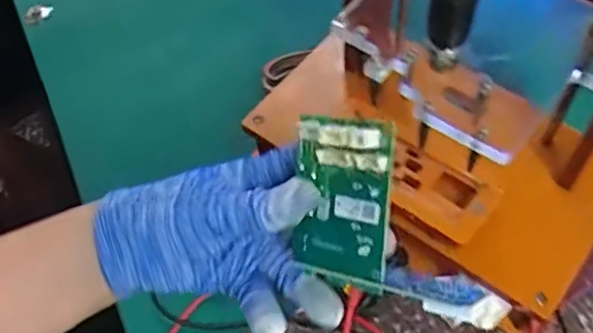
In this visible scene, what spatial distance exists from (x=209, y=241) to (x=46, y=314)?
0.099 meters

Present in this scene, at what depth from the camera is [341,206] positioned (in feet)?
1.030

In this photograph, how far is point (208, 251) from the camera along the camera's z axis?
1.115ft

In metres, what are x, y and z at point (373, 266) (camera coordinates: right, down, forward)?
(0.039, 0.050, 0.310)

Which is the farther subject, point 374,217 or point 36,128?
point 36,128

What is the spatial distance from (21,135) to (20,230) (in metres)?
0.646

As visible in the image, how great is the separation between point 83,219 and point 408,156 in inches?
8.28

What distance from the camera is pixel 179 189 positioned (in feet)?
1.100

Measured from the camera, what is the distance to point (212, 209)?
325mm

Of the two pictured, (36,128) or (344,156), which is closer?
(344,156)

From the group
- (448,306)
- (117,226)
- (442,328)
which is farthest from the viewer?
(442,328)

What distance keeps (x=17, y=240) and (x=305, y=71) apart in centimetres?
24.8

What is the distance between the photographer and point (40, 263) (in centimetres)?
33.8

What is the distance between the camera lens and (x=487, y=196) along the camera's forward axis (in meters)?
0.398

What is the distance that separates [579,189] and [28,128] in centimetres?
78.4

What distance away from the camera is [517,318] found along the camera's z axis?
0.424m

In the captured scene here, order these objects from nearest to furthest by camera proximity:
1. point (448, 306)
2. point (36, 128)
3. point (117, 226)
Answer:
point (448, 306) → point (117, 226) → point (36, 128)

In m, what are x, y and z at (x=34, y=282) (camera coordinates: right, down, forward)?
(-0.142, 0.063, 0.337)

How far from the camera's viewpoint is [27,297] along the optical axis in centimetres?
33.7

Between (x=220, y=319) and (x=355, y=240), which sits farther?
(x=220, y=319)

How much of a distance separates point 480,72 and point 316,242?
0.438ft

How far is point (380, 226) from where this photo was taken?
30.6 cm

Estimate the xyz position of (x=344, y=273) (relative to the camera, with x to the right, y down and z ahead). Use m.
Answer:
(0.024, 0.055, 0.317)
